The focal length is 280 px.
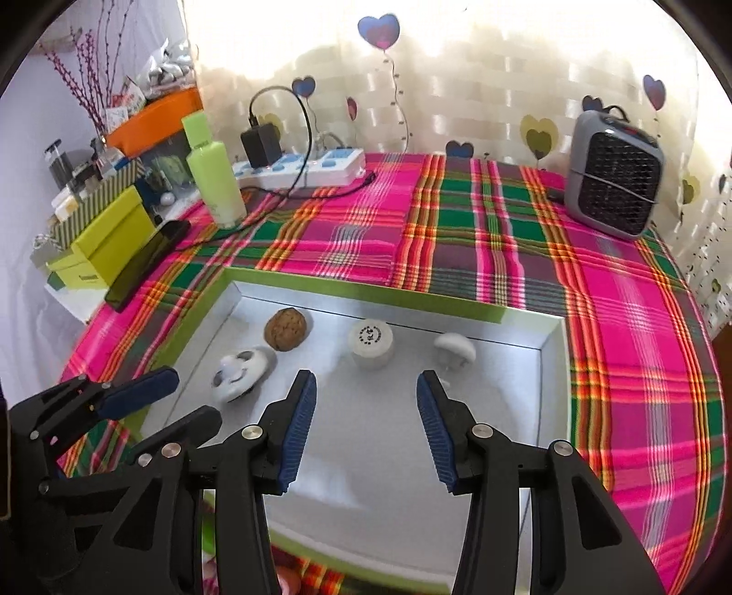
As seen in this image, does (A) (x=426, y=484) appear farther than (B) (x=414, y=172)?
No

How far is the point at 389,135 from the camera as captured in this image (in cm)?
39.9

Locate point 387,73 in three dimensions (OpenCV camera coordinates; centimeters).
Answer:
(3.5, -34.8, 31.3)

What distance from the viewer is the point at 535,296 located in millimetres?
185

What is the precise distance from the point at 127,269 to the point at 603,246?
1.970 feet

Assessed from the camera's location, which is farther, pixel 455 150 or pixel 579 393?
pixel 455 150

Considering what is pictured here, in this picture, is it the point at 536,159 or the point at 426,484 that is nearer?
the point at 426,484

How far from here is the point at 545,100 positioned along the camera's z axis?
0.27 m

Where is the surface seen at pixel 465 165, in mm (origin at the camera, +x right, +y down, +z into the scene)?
(144, -199, 343)

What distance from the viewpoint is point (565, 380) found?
111mm

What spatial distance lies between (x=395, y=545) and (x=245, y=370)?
129mm

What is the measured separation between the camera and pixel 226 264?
10.38 inches

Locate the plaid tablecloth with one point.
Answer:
(481,238)

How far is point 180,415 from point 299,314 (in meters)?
0.12

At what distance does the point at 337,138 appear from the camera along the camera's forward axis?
417mm

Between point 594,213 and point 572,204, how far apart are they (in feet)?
0.09

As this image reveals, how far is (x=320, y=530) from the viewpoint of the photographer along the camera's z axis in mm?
111

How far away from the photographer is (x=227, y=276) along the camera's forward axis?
206 millimetres
